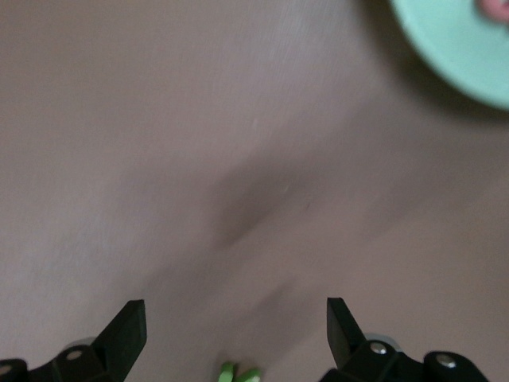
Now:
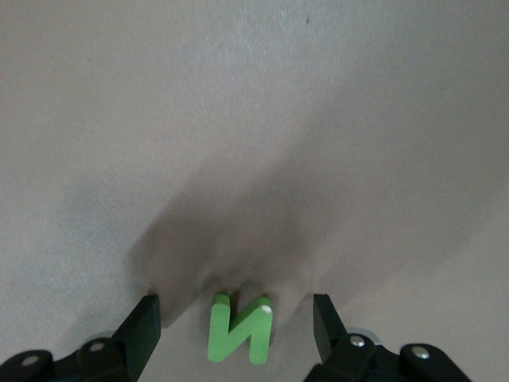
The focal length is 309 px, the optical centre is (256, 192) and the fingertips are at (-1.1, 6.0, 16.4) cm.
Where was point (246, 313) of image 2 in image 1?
[242, 379]
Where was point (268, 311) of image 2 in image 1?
[256, 381]
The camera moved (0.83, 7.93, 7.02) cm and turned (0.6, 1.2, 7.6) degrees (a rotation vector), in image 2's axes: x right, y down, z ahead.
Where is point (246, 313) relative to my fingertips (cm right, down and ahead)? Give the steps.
In image 1: (242, 379)
Lens distortion: small
Corrected for the turn = (242, 379) rotated by (-0.6, -1.2, -7.6) degrees = (261, 384)
Shift in y = 384 - 313 = 71 px
Pixels from centre = 384 - 192 = 192 px
Depth = (focal length * move down - pixels from centre * move ahead) / shift = (309 * 7.93 - 192 * 7.02) / 71 = (2450.37 - 1347.84) / 71 = 1102.53 / 71 = 15.5 cm
Right of the camera = (x - centre x) * depth / focal length = (246 - 256) * 15.5 / 309 = -0.5 cm
Down from the camera = (y - centre y) * depth / focal length = (313 - 192) * 15.5 / 309 = 6.1 cm
Offset = (right, down, depth) - fingertips = (-0.5, 6.1, 15.5) - (-1.1, 6.0, 16.4) = (0.6, 0.1, -0.9) cm
Would closing now pinch that exact spot? yes
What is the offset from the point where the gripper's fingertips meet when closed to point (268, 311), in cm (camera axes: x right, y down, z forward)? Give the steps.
In image 1: (256, 381)
Lens distortion: small
Corrected for the turn = (256, 381) rotated by (-0.6, -1.2, -7.6) degrees = (275, 384)
Shift in y = 384 - 311 = 73 px
Pixels from centre = 384 - 192 = 192 px
Depth = (focal length * move down - pixels from centre * move ahead) / shift = (309 * 7.93 - 192 * 7.02) / 73 = (2450.37 - 1347.84) / 73 = 1102.53 / 73 = 15.1 cm
Right of the camera = (x - centre x) * depth / focal length = (268 - 256) * 15.1 / 309 = 0.6 cm
Down from the camera = (y - centre y) * depth / focal length = (311 - 192) * 15.1 / 309 = 5.8 cm
Offset = (right, down, depth) - fingertips = (0.6, 5.8, 15.1) - (-1.1, 6.0, 16.4) = (1.7, -0.2, -1.3) cm
Would closing now pinch that exact spot? yes
